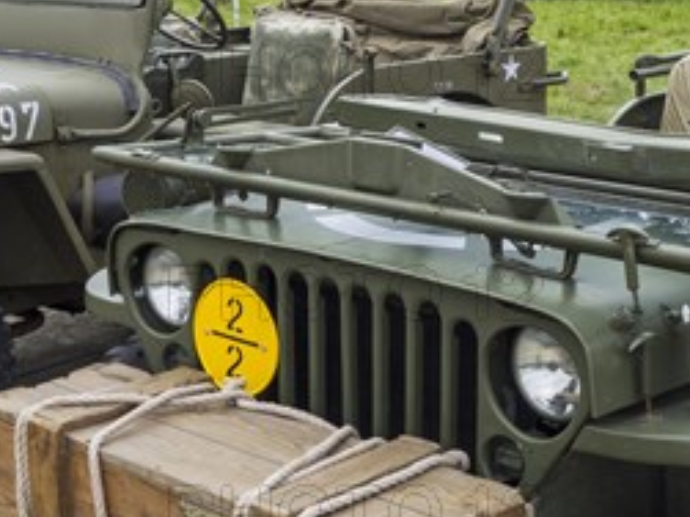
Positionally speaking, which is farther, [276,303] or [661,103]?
[661,103]

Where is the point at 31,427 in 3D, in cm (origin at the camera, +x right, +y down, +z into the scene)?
(-54, 29, 287)

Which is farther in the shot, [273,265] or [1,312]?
[1,312]

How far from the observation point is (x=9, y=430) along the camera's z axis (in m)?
2.93

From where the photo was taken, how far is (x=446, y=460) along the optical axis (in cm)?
269

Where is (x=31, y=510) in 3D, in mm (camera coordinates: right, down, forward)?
(-545, 437, 2896)

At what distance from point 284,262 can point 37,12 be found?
331 cm

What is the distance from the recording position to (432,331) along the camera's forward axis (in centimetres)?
290

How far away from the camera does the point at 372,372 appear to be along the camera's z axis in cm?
294

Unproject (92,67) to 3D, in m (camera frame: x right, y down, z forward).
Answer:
(-0.90, -0.68, 5.78)

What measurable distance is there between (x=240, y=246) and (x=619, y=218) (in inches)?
30.5

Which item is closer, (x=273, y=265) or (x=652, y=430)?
(x=652, y=430)

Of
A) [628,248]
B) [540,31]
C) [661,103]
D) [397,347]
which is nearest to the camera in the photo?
[628,248]

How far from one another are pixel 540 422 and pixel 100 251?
3.15m

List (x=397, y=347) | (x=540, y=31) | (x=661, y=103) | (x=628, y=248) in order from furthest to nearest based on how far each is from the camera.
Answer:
(x=540, y=31) > (x=661, y=103) > (x=397, y=347) > (x=628, y=248)

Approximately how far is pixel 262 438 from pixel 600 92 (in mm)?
8372

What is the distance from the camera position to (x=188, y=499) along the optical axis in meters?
2.63

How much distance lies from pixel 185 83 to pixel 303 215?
2.84m

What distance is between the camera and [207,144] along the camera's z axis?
3.55 m

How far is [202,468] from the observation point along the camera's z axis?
2.69 m

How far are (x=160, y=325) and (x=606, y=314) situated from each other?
3.70 feet

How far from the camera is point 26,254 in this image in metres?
5.51

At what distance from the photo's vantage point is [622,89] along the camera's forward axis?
1101 centimetres
